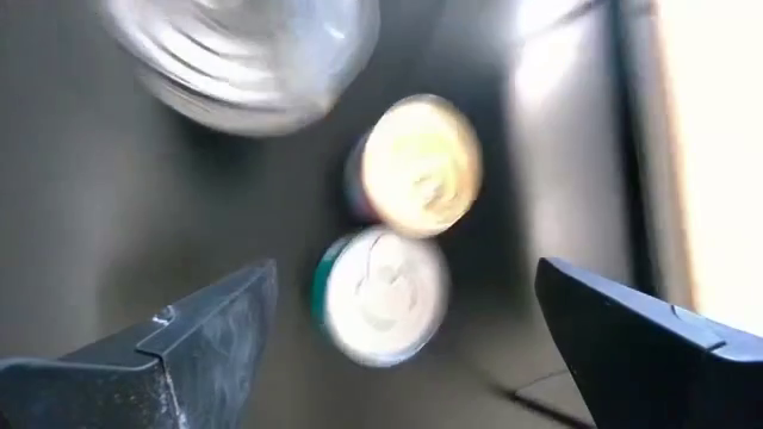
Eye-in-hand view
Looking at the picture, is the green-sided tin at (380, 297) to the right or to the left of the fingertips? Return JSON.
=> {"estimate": "left"}
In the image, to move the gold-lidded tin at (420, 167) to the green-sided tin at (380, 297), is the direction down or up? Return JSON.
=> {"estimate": "down"}
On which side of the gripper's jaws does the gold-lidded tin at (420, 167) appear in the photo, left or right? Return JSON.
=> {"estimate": "right"}
